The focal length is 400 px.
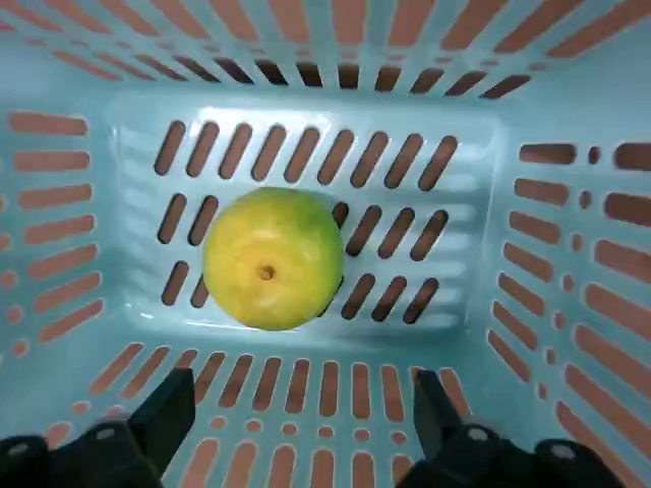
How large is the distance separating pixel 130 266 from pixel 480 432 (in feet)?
0.842

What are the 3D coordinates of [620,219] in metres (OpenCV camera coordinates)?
(0.115, -0.012, 0.152)

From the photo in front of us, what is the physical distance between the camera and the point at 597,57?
0.139 metres

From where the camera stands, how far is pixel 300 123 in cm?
25.2

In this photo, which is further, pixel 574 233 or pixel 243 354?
pixel 243 354

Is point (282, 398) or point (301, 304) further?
point (282, 398)

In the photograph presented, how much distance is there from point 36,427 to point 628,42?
29.5 cm

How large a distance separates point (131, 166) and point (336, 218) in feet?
0.463

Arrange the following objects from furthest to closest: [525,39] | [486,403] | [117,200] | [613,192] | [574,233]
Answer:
[117,200], [486,403], [574,233], [613,192], [525,39]

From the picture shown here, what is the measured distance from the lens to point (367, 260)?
0.271m

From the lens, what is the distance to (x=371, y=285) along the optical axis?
0.275 meters

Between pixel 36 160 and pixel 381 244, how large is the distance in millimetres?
205

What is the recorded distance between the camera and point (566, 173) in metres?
0.185

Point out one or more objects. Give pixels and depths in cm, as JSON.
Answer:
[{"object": "green apple", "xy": [273, 256], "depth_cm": 20.2}]

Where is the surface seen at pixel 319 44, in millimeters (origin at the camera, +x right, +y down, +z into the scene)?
(-3, -80, 153)

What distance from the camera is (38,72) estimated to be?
0.192 m

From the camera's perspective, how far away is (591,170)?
168mm

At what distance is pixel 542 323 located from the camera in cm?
20.0
